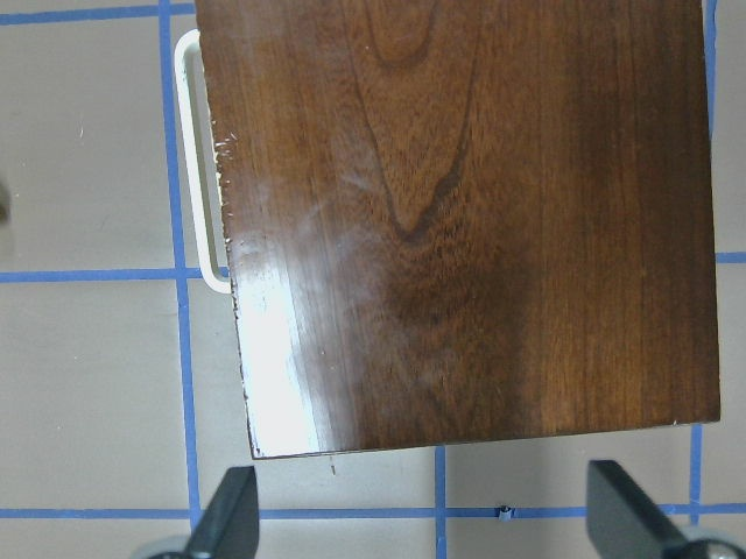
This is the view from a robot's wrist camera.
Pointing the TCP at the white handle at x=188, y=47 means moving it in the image up.
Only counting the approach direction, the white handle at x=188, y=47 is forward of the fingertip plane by 199 millimetres.
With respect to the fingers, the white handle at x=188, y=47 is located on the left.
